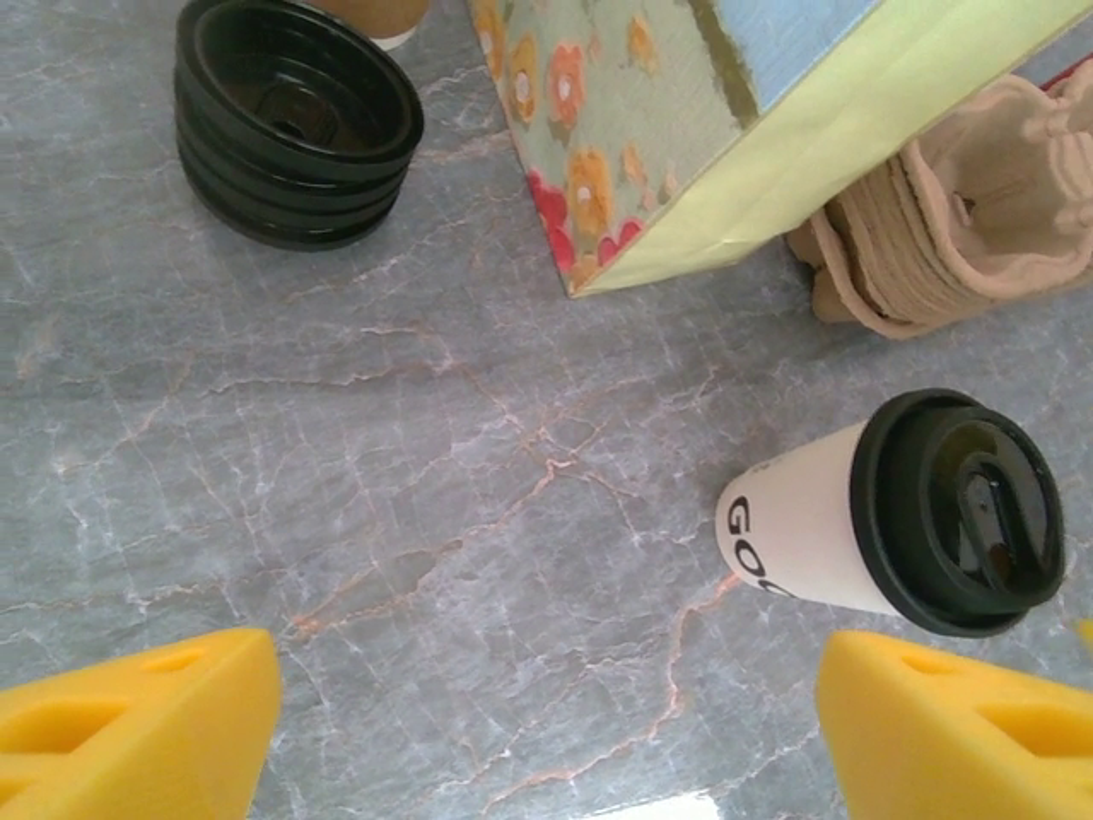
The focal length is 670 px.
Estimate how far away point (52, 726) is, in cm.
7.1
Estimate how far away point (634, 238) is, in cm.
27.3
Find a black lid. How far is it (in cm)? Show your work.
Position in the image: (953, 496)
Edges: (919, 392), (993, 632)
Apparent span = sqrt((993 - 919)^2 + (632 - 392)^2) = 251 px
Actual span: about 8.5 cm
Depth = focal length * actual span / apparent span = 670 * 8.5 / 251 = 22.7 cm
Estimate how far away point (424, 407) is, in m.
0.297
